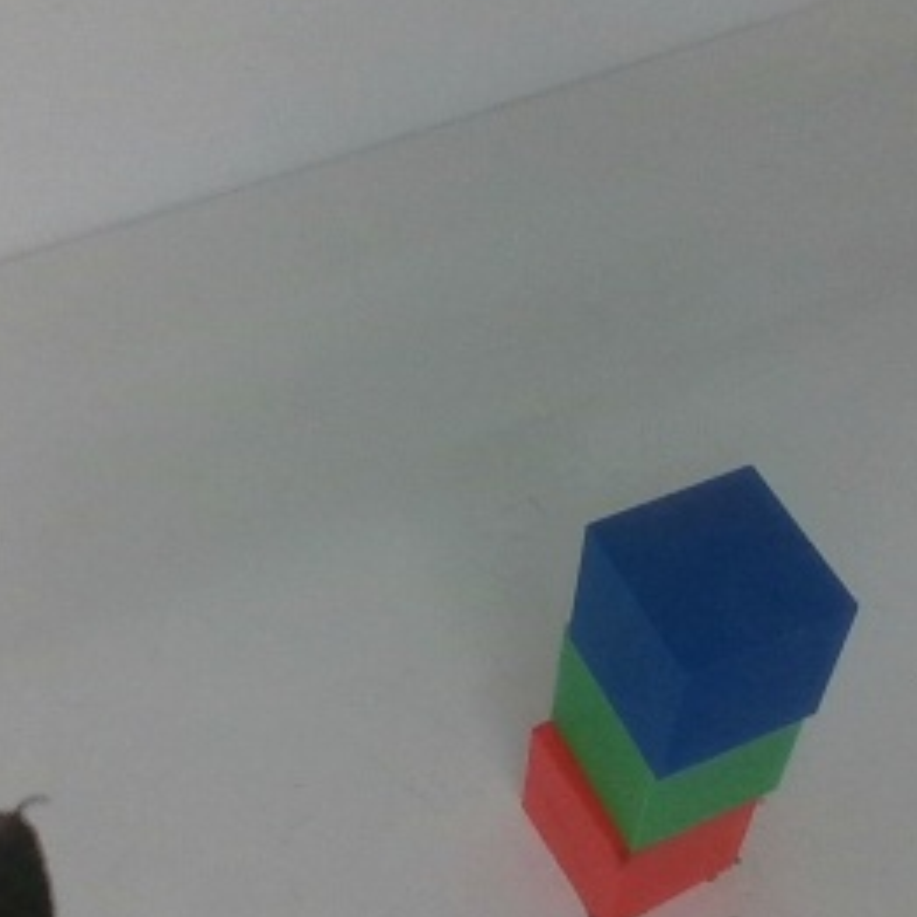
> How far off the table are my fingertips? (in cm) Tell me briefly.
To bring its tips level with the table, the hand must descend 35.3 cm.
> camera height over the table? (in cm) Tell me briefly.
The camera is 46.5 cm above the table.
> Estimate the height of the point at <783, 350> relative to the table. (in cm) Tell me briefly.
Measured up from the table, the point at <783, 350> is at 0.0 cm.
